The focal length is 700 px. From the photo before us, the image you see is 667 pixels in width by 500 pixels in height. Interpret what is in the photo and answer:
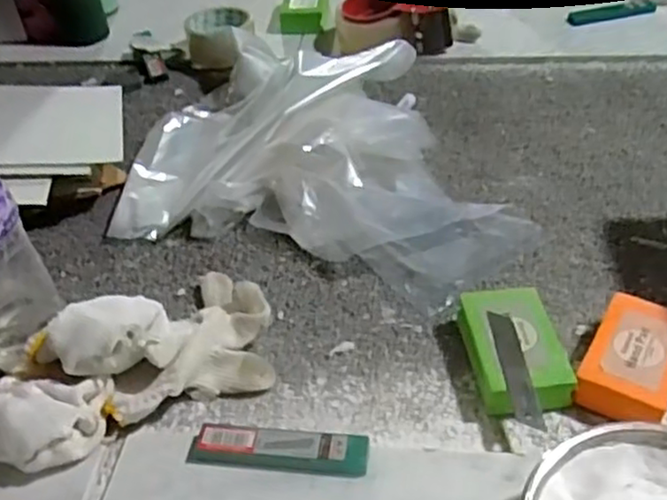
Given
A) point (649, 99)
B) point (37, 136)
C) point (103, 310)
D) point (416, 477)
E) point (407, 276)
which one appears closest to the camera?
point (416, 477)

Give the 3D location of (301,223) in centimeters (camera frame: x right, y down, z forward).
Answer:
(-2.9, -2.4, 63.3)

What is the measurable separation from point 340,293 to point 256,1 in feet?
1.99

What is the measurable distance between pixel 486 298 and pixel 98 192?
0.39 metres

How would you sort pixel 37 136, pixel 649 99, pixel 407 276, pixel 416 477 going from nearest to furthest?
pixel 416 477 → pixel 407 276 → pixel 37 136 → pixel 649 99

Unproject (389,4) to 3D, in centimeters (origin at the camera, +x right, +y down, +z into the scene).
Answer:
(7.3, -32.0, 91.6)

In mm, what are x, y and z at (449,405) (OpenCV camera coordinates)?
(82, 110, 497)

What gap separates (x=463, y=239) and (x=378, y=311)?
11.7 centimetres

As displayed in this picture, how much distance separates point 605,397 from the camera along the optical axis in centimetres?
46.8

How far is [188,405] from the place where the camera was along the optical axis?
0.51 meters

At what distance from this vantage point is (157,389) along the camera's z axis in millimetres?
482

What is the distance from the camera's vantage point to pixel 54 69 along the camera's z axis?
928 millimetres

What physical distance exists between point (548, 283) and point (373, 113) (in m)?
0.23

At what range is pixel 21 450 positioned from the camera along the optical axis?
0.44m

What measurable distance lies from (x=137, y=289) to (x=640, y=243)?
17.27 inches

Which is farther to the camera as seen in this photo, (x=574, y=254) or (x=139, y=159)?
(x=139, y=159)

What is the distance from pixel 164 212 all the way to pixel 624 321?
1.357 ft

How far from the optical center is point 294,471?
1.488 feet

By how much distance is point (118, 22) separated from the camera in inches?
39.85

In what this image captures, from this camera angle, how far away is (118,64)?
36.15 inches

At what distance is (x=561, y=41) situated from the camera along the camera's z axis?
894 mm

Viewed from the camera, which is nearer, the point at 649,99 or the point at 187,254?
the point at 187,254

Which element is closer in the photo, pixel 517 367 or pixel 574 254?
pixel 517 367
